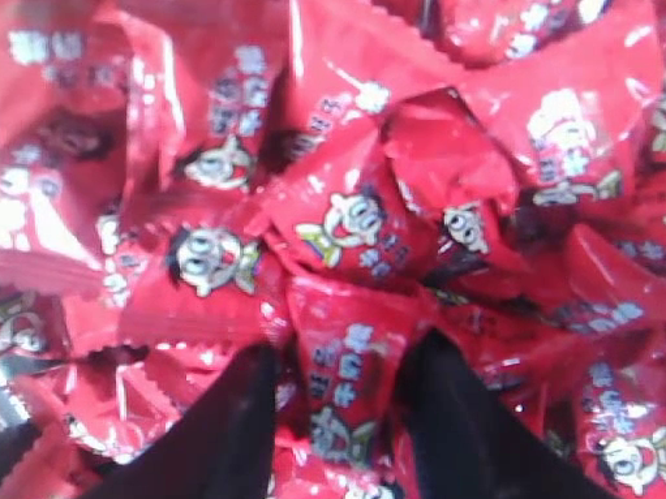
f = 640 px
[request] Judging from the image, how far is the point at (102, 448) from the point at (136, 467)? Use inches. A rough figure will do. Write numbers in words.
[reply] Three inches
[request] Looking at this photo, would you say the point at (136, 467) is nearer to the camera than the point at (275, 278)?
[reply] Yes
[request] Estimate the camera's range to the point at (61, 293). Use inches. A rough figure will do. Write numbers in words.
[reply] Four inches
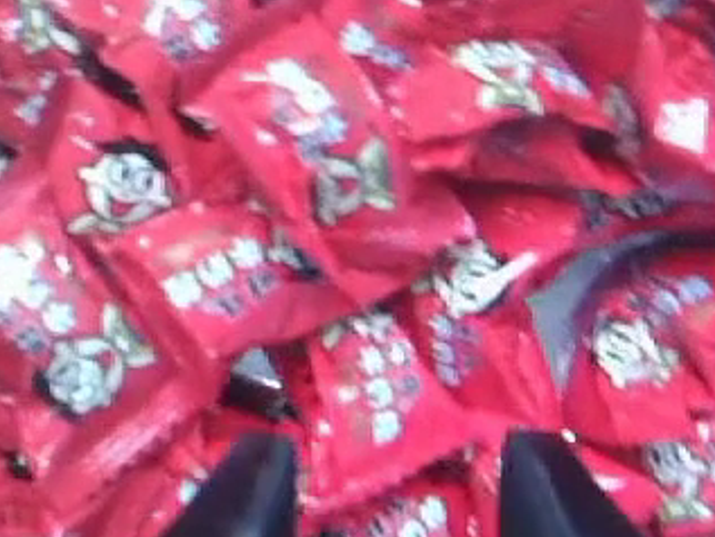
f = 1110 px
[request] Judging from the image, how far is the point at (682, 249) from the point at (314, 235)? Use inches. A rough figure will do. Write numbers in words.
[reply] Three inches
[request] Looking at this photo, would you say the point at (682, 249) is nearer to the camera than the point at (486, 53)?
[reply] No
[request] Estimate the camera's range to the point at (488, 73). Use inches. A rough figure will do. Write numbers in words.
[reply] Six inches
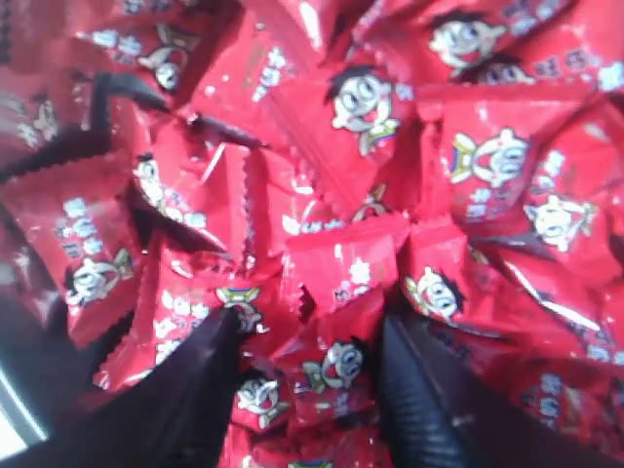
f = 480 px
[request] Judging from the image, how far is the point at (426, 19) from the point at (489, 276)? Use inches. A rough figure will do. Write numbers in words.
[reply] Two inches
[request] Looking at this photo, would you say the point at (426, 19) is nearer to the camera than the point at (183, 36)?
[reply] Yes
[request] Estimate the camera's range to the point at (549, 261). Use inches. A rough figure will do. Write numbers in words.
[reply] Four inches
